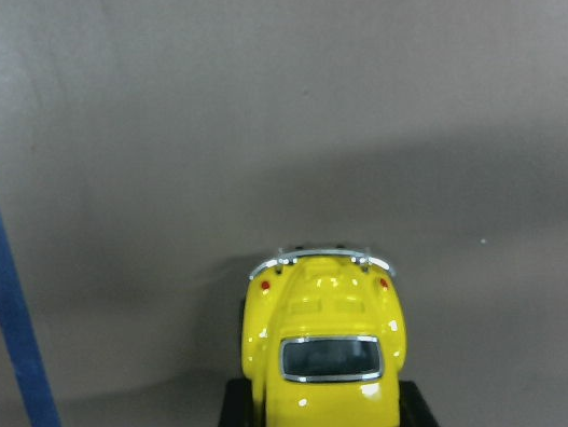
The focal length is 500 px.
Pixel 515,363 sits 16.9 cm from the camera.
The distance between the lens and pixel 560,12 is 14.6 cm.
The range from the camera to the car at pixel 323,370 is 12.2 cm.
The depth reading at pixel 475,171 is 15.5 cm.
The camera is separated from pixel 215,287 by 16.0 cm.
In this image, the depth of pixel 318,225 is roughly 15.7 cm.
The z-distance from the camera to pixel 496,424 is 17.4 cm.
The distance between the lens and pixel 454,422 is 17.4 cm.
